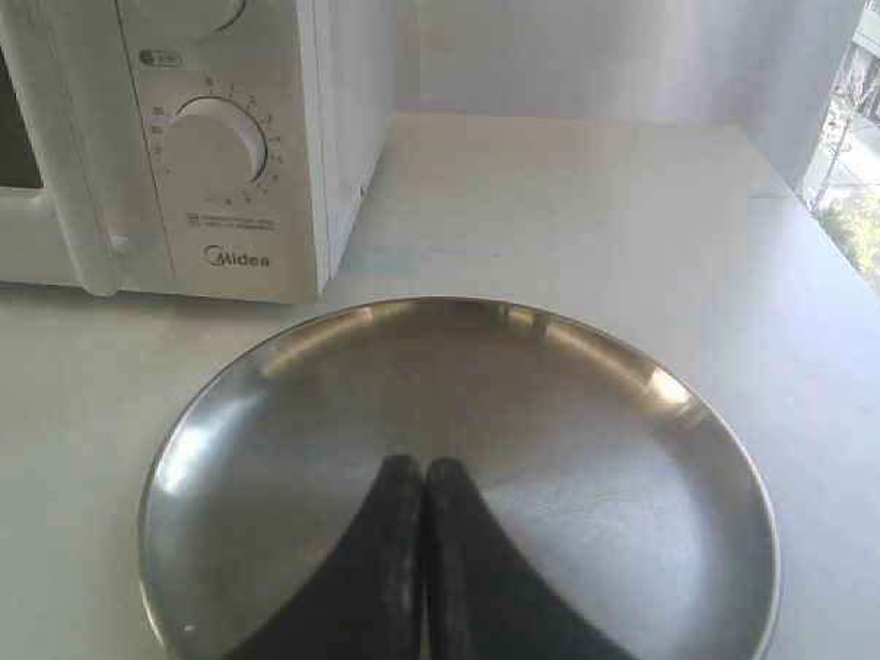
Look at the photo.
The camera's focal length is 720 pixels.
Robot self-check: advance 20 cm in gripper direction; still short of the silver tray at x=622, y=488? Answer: no
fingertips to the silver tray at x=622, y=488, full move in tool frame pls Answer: right by 8.8 cm, then down by 10.3 cm, then forward by 16.5 cm
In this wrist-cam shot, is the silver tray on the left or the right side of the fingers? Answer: right
